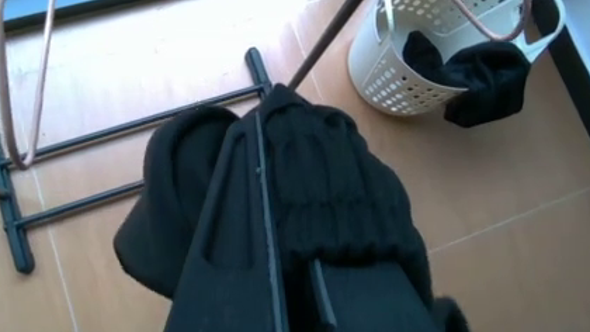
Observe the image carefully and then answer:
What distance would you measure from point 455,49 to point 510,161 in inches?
15.21

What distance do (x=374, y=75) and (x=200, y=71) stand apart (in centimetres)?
48.2

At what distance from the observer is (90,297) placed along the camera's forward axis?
1100 millimetres

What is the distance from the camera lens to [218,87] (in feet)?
4.23

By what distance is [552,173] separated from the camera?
1528mm

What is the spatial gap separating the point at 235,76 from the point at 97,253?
0.61 metres

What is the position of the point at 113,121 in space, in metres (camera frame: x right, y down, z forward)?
(-0.495, -0.121, 1.192)

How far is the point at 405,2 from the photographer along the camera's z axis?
1.38m

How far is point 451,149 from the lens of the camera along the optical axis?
4.758 ft

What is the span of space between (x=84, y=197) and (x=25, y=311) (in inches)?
12.10

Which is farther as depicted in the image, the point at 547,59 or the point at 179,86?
the point at 547,59

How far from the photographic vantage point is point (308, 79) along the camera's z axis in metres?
1.37

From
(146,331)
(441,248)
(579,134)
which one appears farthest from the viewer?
(579,134)

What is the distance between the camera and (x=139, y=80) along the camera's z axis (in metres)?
1.23

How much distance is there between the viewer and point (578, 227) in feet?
4.96

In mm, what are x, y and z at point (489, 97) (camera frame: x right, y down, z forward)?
(453, -162, 1132)

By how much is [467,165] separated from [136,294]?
40.37 inches

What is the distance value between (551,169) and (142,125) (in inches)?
49.53

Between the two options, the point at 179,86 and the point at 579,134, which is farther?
the point at 579,134

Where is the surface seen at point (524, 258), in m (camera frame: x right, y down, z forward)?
(0.668, 0.269, 1.441)

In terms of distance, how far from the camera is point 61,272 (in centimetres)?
109.2

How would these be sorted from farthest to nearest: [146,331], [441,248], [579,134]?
[579,134] > [441,248] > [146,331]

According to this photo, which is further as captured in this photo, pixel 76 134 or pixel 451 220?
pixel 451 220
